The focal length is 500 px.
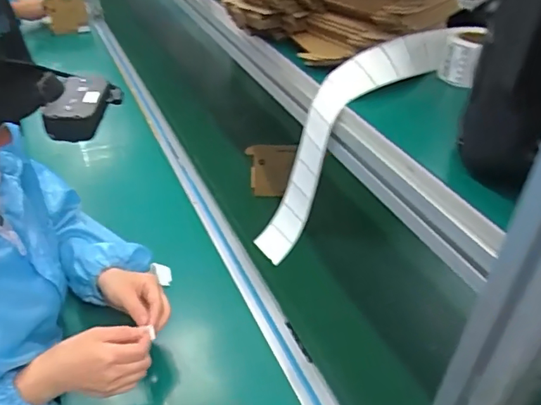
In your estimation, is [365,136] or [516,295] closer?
[516,295]

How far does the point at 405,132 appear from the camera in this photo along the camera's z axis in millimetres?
571

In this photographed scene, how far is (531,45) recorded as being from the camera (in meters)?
0.294

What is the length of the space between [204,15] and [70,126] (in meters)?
0.414

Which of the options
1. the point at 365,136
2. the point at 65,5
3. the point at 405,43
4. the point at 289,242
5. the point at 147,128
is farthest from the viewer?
the point at 65,5

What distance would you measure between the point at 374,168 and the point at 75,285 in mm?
531

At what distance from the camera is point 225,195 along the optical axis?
1.117m

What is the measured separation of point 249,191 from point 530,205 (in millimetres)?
829

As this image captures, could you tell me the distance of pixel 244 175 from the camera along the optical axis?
1067 millimetres

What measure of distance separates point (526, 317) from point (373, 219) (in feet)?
2.151

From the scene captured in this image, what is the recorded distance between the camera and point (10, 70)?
1.453ft

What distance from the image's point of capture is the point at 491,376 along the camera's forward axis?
323 millimetres

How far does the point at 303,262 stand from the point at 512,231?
0.717m

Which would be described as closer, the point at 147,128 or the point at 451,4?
the point at 451,4

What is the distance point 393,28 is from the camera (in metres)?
0.490

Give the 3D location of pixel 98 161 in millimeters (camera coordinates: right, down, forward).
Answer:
(-443, -105, 1276)

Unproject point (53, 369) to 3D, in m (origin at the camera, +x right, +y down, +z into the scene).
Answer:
(-0.257, 0.198, 0.585)

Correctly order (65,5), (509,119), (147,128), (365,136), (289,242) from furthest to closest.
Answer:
1. (65,5)
2. (147,128)
3. (289,242)
4. (365,136)
5. (509,119)

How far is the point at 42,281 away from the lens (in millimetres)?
653

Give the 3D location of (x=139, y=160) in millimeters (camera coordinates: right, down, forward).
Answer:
(-357, -115, 1352)

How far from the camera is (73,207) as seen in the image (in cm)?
86.3

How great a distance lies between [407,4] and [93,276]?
0.558 meters

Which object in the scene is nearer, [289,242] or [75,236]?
[289,242]
